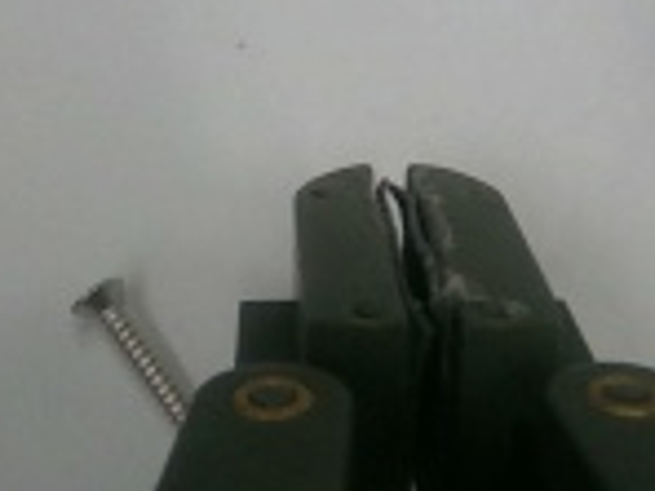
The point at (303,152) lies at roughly 12.4 cm from the camera.
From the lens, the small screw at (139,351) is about 11.9 cm away.
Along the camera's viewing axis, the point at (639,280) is 11.6 cm out.
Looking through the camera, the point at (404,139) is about 12.3 cm away.
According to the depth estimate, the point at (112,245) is 12.3 cm from the camera.
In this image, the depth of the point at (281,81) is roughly 12.6 cm.
